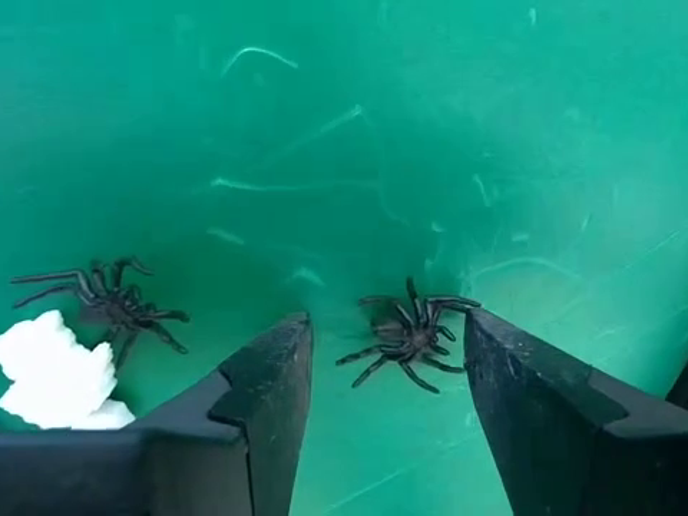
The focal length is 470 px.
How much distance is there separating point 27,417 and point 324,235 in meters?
0.07

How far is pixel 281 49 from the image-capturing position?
85 mm

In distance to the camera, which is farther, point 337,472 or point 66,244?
point 337,472

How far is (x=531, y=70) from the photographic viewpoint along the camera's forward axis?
9.2cm

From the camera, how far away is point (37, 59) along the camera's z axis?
0.08 meters

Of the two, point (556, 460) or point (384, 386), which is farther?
point (384, 386)

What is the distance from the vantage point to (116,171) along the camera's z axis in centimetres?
8.9

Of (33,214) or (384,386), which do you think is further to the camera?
(384,386)

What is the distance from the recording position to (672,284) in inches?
4.62

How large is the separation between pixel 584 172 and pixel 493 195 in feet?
0.07

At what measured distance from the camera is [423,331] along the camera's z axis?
11.2 cm

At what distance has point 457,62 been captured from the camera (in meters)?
0.09

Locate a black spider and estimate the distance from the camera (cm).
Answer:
(410, 340), 11.3 cm

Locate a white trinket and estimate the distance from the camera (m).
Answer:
(50, 380), 0.095 m

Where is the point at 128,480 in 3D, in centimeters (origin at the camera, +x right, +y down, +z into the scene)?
(-1.6, 1.6, 3.5)

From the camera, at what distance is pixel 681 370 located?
0.13 metres

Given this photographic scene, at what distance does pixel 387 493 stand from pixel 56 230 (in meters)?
0.11

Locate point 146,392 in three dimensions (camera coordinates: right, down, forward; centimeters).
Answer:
(-4.6, 3.1, 10.9)
